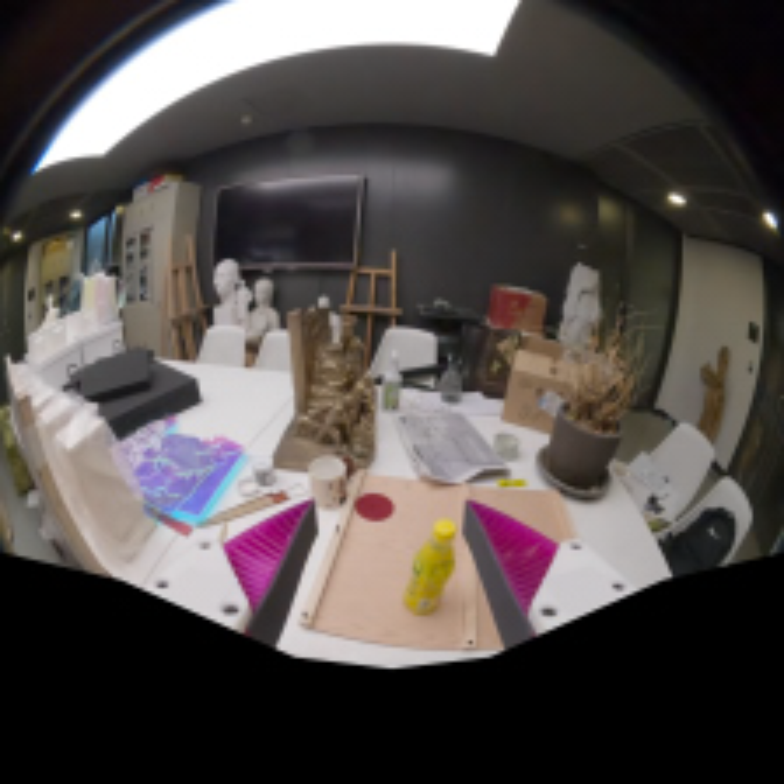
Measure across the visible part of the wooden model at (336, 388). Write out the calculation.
Actual size: about 23.2 cm
Endpoints: (295, 388), (372, 388)
Size in pixels = 372 - 295 = 77 px
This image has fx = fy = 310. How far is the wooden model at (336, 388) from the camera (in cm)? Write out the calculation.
Depth = focal length * actual size / size in pixels = 310 * 23.2 / 77 = 93.4 cm
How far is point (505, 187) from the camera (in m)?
2.156
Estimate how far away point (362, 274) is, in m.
2.541
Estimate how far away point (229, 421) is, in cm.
96.6
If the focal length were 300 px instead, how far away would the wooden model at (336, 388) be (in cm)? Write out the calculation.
Depth = focal length * actual size / size in pixels = 300 * 23.2 / 77 = 90.4 cm
